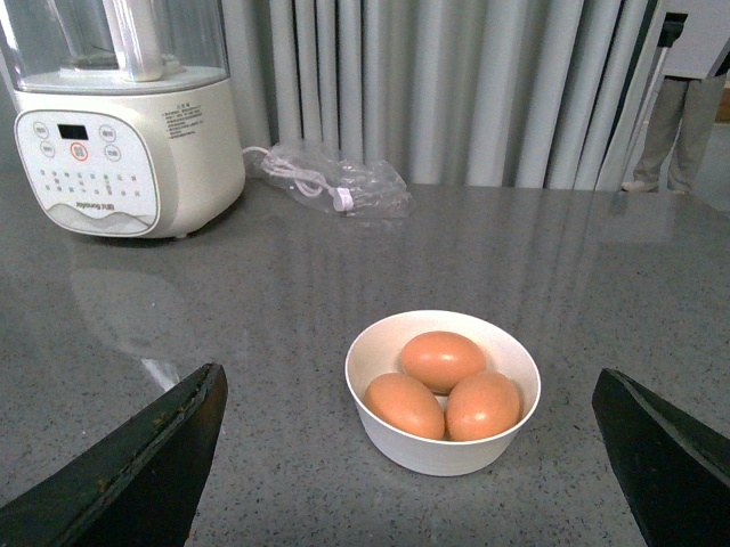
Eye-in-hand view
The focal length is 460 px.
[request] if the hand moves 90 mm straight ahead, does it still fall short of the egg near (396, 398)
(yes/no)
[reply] Yes
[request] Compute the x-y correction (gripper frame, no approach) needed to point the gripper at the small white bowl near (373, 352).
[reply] 3 mm to the left, 128 mm down
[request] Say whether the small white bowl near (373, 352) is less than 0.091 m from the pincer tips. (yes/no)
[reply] No
